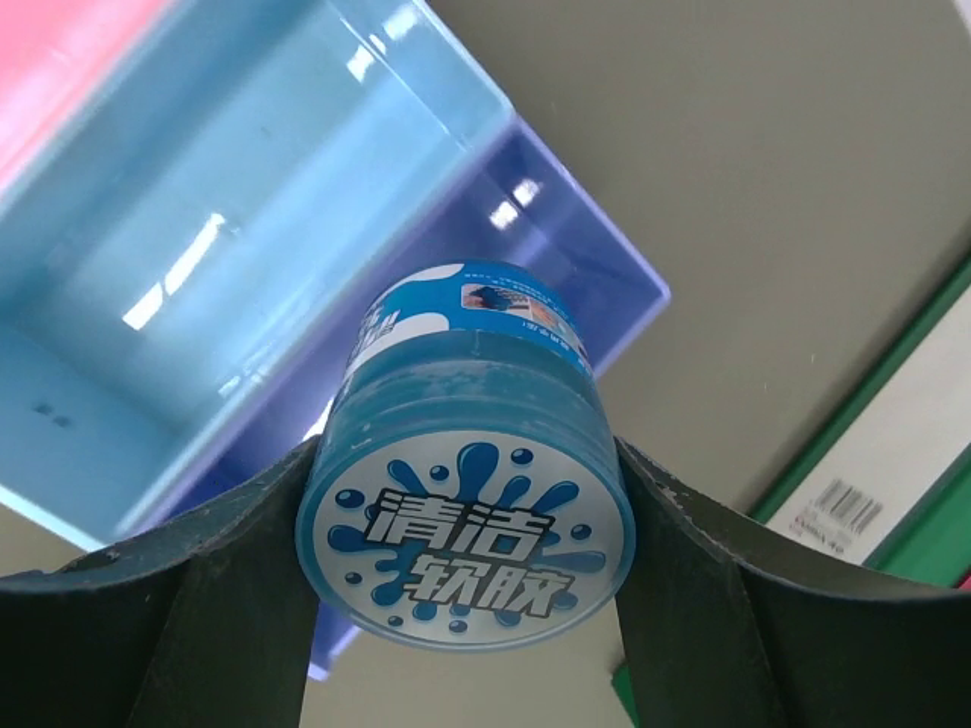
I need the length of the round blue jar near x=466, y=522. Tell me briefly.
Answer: The actual length of the round blue jar near x=466, y=522 is close to 3.4 inches.
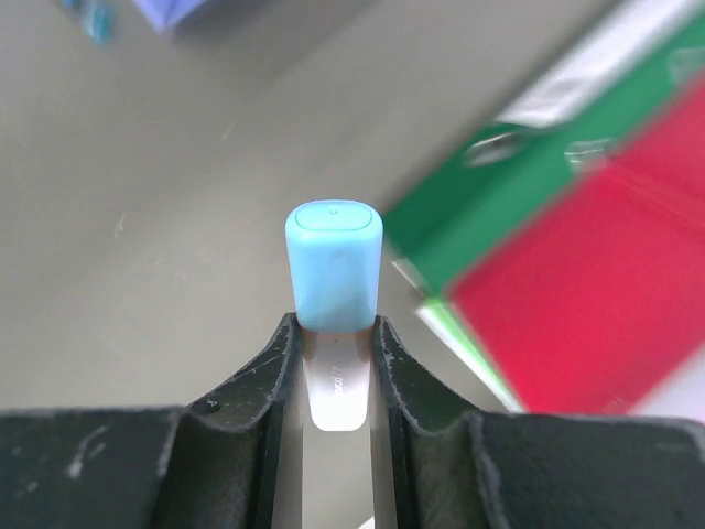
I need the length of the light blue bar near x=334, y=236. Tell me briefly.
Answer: The actual length of the light blue bar near x=334, y=236 is close to 1.5 inches.
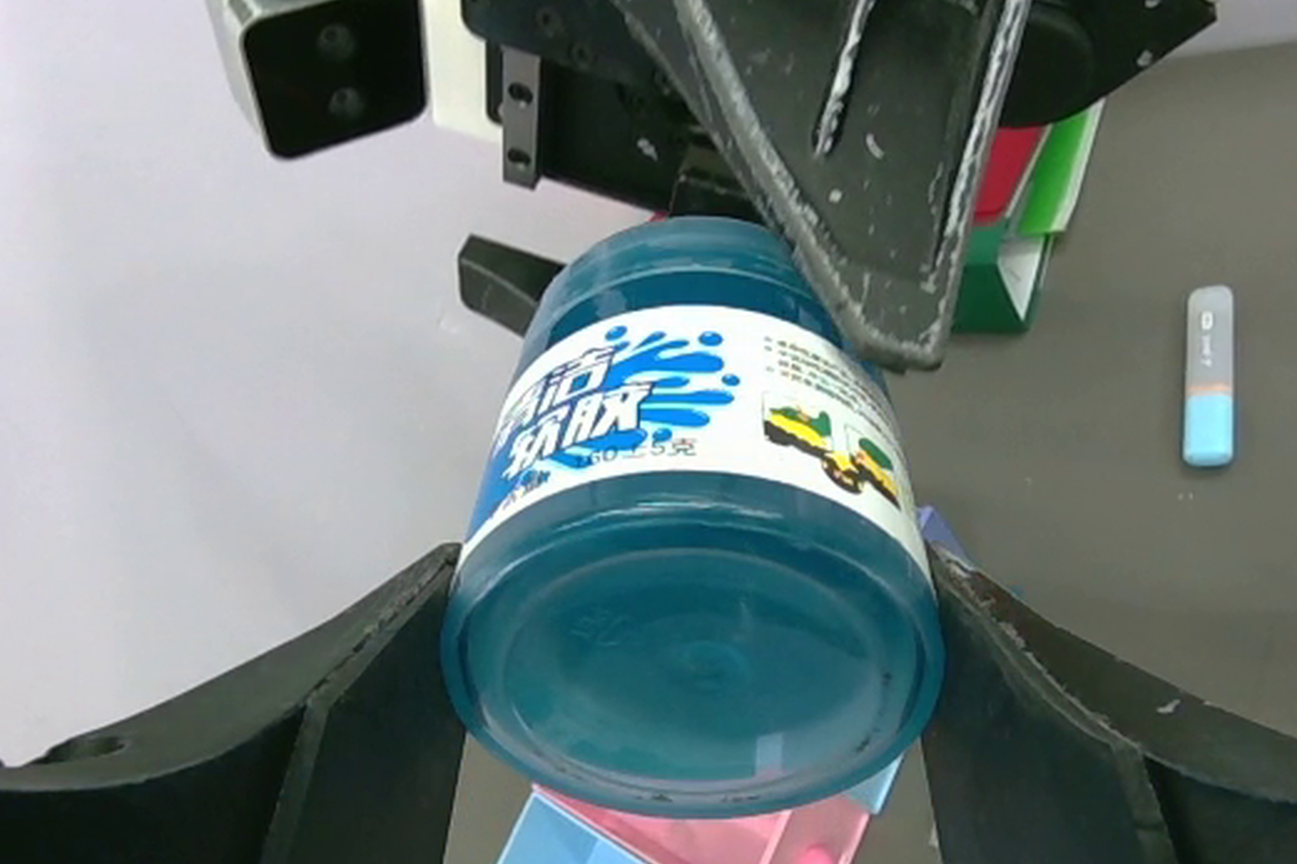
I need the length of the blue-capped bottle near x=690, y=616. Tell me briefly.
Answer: The actual length of the blue-capped bottle near x=690, y=616 is close to 3.3 inches.
